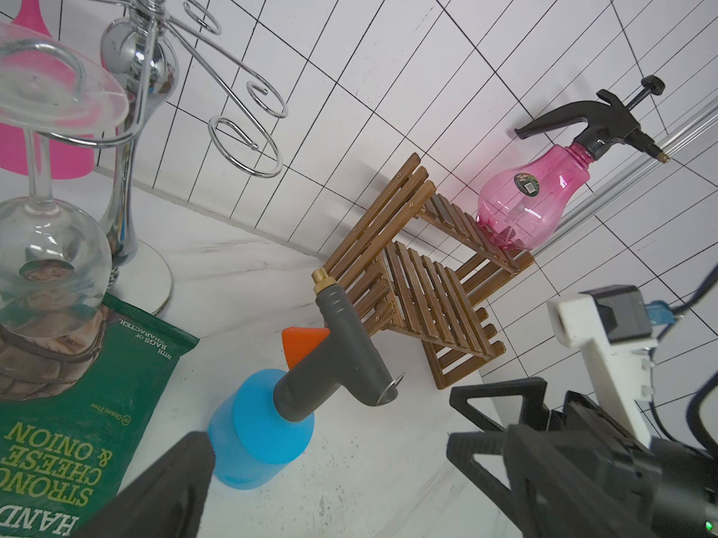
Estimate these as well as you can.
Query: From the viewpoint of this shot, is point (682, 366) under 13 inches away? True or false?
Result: false
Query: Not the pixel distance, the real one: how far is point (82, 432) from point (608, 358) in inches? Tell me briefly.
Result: The Euclidean distance from point (82, 432) to point (608, 358) measures 14.9 inches.
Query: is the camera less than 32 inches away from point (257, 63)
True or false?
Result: true
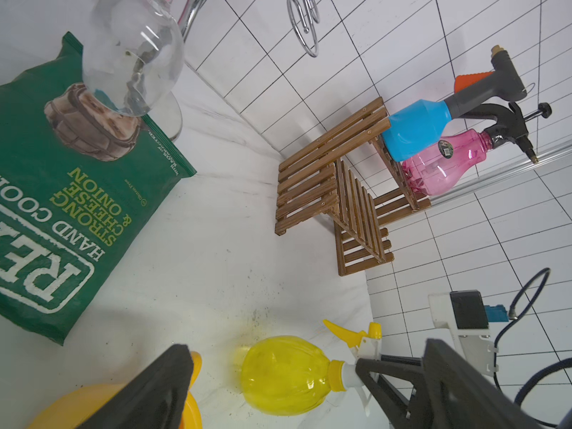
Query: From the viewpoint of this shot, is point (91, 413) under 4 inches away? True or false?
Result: false
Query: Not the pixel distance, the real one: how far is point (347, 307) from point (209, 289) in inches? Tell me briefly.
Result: The Euclidean distance from point (347, 307) to point (209, 289) measures 17.5 inches.
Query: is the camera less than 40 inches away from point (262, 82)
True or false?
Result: true
